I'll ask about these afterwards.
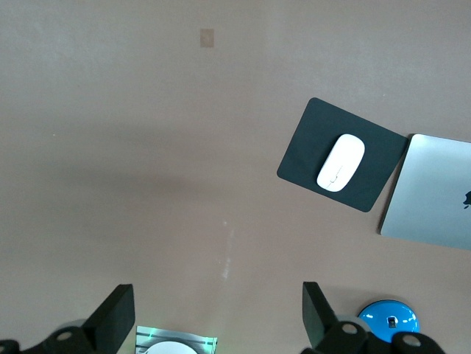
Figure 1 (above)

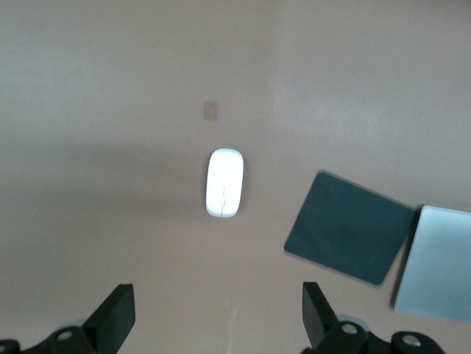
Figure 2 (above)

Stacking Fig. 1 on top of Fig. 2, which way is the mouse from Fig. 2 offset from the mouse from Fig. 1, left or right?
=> left
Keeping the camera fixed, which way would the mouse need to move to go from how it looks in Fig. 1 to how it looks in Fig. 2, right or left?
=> left
